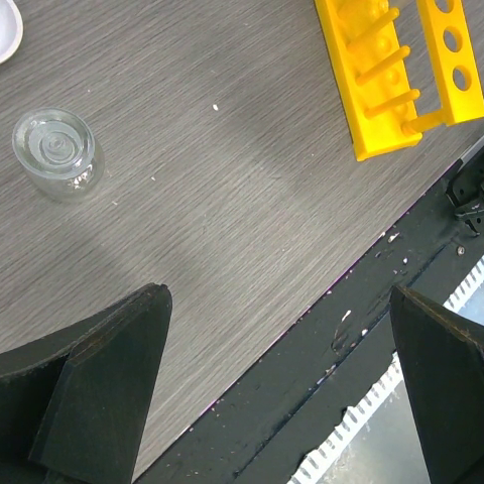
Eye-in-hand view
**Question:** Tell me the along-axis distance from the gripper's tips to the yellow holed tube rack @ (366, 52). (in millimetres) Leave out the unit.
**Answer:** 293

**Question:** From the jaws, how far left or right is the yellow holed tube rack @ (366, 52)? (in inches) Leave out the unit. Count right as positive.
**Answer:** 3.1

